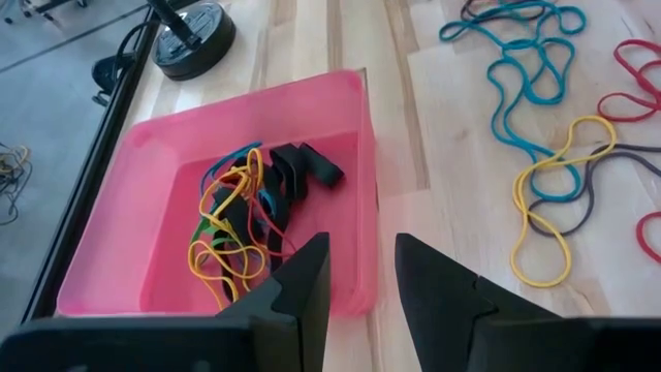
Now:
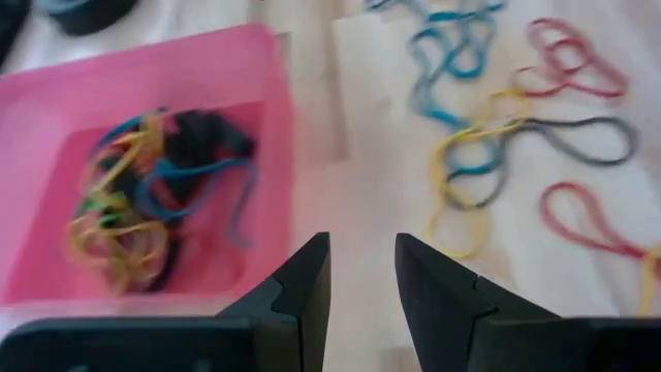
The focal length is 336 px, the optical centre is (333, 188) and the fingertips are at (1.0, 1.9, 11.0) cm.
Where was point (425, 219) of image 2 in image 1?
[510, 246]
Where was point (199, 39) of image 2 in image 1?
[292, 86]
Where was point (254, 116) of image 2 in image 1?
[341, 147]
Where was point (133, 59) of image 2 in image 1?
[234, 106]
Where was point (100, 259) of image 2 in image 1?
[212, 277]
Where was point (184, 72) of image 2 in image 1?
[279, 112]
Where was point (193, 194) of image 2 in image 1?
[290, 221]
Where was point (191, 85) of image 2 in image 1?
[284, 121]
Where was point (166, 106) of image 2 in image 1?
[262, 141]
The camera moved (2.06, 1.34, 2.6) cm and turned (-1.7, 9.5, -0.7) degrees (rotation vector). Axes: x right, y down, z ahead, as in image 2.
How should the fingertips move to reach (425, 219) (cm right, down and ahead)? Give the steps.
Match in image 1: (510, 246)
Lens distortion: small
With the camera's turn undone = (510, 246) rotated by (1.7, -9.5, 0.7) degrees = (443, 234)
Parallax in x = 443 − 425 = 18 px
Pixels from centre = 443 − 333 = 110 px
Depth = (focal length × move right − pixels from centre × move ahead) / parallax = (336 × 2.06 − 110 × 2.6) / 18 = (692.16 − 286) / 18 = 406.16 / 18 = 22.6 cm
Right of the camera = (x − centre x) × depth / focal length = (425 − 333) × 22.6 / 336 = 6.2 cm
Down from the camera = (y − centre y) × depth / focal length = (219 − 188) × 22.6 / 336 = 2.1 cm
Offset = (right, down, depth) − fingertips = (6.2, 2.1, 22.6) − (1.0, 1.9, 11.0) = (5.2, 0.2, 11.6) cm
Between the fingers? no
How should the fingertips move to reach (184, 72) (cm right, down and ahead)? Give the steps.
Match in image 1: (279, 112)
Lens distortion: small
With the camera's turn undone = (279, 112) rotated by (1.7, -9.5, 0.7) degrees = (220, 97)
Parallax in x = 220 − 184 = 36 px
Pixels from centre = 220 − 333 = -113 px
Depth = (focal length × move right − pixels from centre × move ahead) / parallax = (336 × 2.06 − (-113) × 2.6) / 36 = (692.16 − (-293.8)) / 36 = 985.96 / 36 = 27.4 cm
Right of the camera ≈ -12.3 cm
Down from the camera ≈ -9.6 cm
Offset = (right, down, depth) − fingertips = (-12.3, -9.6, 27.4) − (1.0, 1.9, 11.0) = (-13.3, -11.5, 16.4) cm
Between the fingers? no
